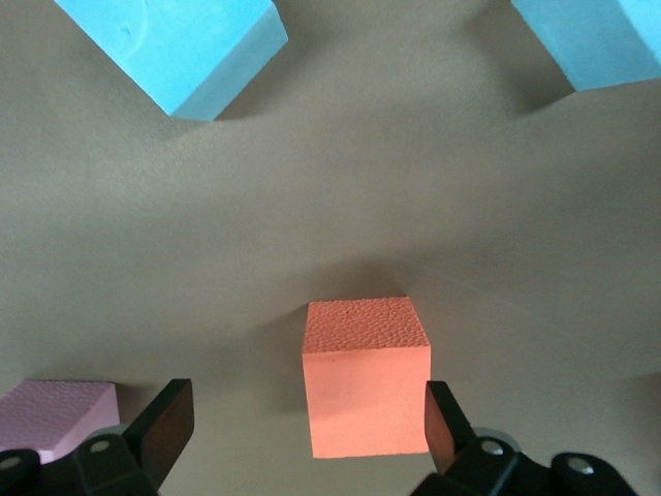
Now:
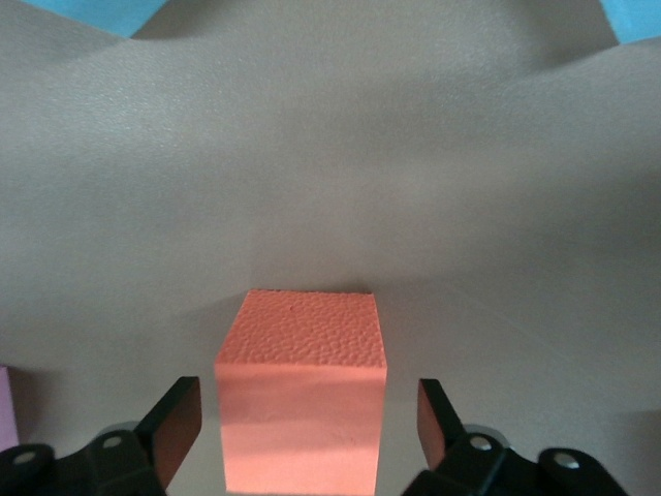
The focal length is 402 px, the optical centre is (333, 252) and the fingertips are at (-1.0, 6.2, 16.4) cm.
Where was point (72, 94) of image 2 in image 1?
[170, 165]
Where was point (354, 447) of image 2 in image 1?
[410, 413]
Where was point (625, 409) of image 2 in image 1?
[625, 376]
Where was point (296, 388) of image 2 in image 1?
[363, 368]
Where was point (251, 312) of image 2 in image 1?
[317, 318]
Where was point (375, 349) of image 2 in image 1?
[419, 335]
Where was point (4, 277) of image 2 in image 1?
[114, 310]
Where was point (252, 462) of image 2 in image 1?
[332, 432]
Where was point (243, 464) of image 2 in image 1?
[325, 434]
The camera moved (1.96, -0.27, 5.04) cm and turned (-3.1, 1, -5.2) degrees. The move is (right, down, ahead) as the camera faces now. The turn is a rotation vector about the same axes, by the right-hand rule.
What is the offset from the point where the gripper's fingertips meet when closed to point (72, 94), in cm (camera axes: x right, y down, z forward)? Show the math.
Same point in image 1: (170, 165)
Lens distortion: small
Without the rotation = (170, 165) rotated by (3.1, -1, 5.2) degrees = (169, 126)
Parallax in x = 169 − 72 = 97 px
Pixels from centre = 169 − 333 = -164 px
Depth = (focal length × move right − pixels from centre × move ahead) ÷ parallax = (402 × 1.96 − (-164) × 5.04) ÷ 97 = (787.92 − (-826.56)) ÷ 97 = 1614.48 ÷ 97 = 16.6 cm
Right of the camera ≈ -10.9 cm
Down from the camera ≈ -6.6 cm
From the fingertips = (right, down, depth) − fingertips = (-10.9, -6.6, 16.6) − (-1.0, 6.2, 16.4) = (-9.9, -12.8, 0.2) cm
Would the fingertips close on that exact spot? no
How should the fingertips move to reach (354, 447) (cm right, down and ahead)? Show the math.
Same point in image 1: (410, 413)
Lens distortion: small
Without the rotation = (410, 413) rotated by (3.1, -1, 5.2) degrees = (388, 394)
Parallax in y = 394 − 447 = -53 px
Pixels from centre = 394 − 252 = 142 px
Depth = (focal length × move down − pixels from centre × move ahead) ÷ parallax = (402 × (-0.27) − 142 × 5.04) ÷ (-53) = (-108.54 − 715.68) ÷ (-53) = -824.22 ÷ (-53) = 15.6 cm
Right of the camera = (x − centre x) × depth ÷ focal length = (354 − 333) × 15.6 ÷ 402 = 0.8 cm
Down from the camera = (y − centre y) × depth ÷ focal length = (447 − 252) × 15.6 ÷ 402 = 7.6 cm
From the fingertips = (right, down, depth) − fingertips = (0.8, 7.6, 15.6) − (-1.0, 6.2, 16.4) = (1.8, 1.4, -0.8) cm
Would the fingertips close on that exact spot? maybe
